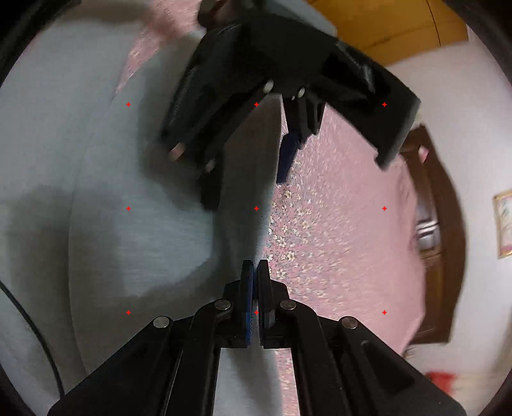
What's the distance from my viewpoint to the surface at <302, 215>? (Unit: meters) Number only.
0.220
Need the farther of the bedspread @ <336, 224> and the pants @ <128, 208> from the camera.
bedspread
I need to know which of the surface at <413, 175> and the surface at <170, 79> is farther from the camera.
surface at <413, 175>
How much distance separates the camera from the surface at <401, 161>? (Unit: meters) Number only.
1.194
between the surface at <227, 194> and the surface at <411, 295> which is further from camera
surface at <411, 295>
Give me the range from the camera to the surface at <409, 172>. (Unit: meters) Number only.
1.369
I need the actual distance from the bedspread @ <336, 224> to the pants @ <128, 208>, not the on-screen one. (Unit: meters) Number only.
0.266
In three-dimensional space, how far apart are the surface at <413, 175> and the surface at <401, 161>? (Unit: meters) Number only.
0.339
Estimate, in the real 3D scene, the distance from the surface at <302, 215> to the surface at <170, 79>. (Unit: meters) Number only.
0.199
